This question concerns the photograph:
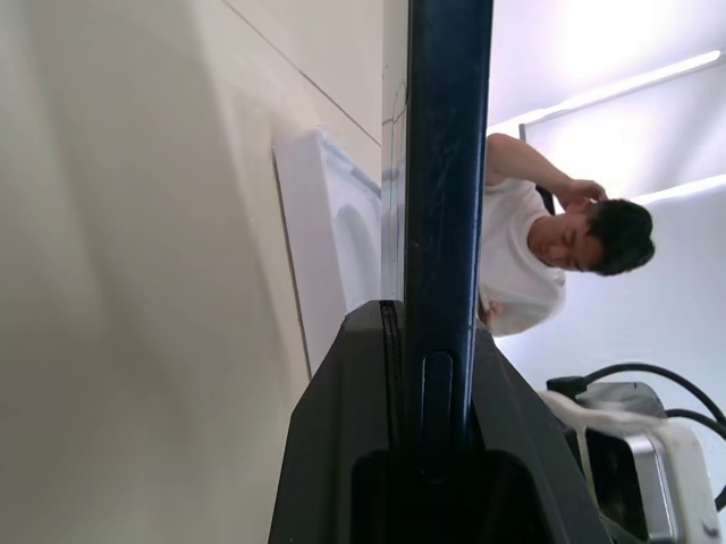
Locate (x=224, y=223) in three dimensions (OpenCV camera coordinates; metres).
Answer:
(-0.049, -0.018, 0.158)

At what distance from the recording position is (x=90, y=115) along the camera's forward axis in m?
0.11

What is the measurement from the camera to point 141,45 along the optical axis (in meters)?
0.14

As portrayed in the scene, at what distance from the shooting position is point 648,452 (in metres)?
0.18

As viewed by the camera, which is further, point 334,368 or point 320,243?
point 320,243

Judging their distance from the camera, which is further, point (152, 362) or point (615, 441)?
point (615, 441)

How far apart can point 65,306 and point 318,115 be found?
0.20 metres

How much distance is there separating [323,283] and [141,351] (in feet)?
0.36

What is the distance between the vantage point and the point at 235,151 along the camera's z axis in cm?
17.5

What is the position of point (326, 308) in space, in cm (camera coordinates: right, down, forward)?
(-1.7, 1.6, 21.0)

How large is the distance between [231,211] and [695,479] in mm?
207

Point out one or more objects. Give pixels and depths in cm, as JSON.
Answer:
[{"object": "phone", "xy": [447, 170], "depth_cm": 5.8}, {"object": "white shirt", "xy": [534, 261], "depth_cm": 99.2}]

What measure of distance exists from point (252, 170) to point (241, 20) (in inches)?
3.10

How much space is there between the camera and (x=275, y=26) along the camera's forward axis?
0.787 ft

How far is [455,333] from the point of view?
6.0 cm

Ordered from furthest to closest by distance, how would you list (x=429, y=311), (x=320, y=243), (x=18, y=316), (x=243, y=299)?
(x=320, y=243) > (x=243, y=299) > (x=18, y=316) > (x=429, y=311)

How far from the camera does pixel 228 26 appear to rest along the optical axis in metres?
0.19

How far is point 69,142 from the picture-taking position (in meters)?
0.11
